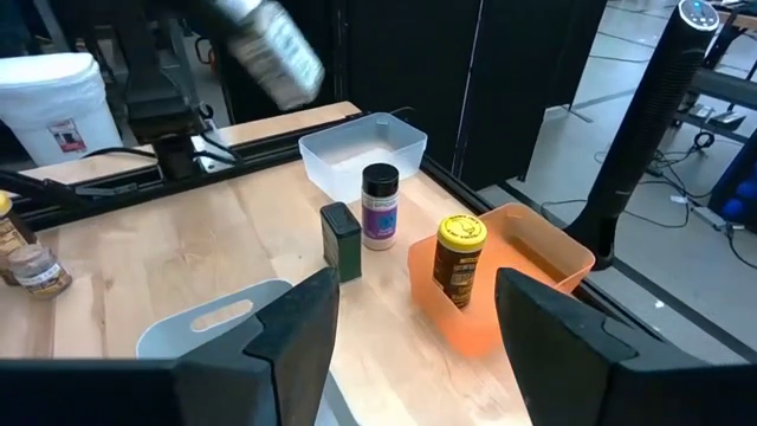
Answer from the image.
- How wide is the black-lidded jar at x=380, y=173 from the gripper's point of view? [cm]
- 4.3 cm
- how big is the black-lidded jar at x=380, y=173 lengthwise
[cm]
- 11.4 cm
- distance the yellow-lidded jar at x=461, y=236 and the black-lidded jar at x=380, y=173
[cm]
- 13.6 cm
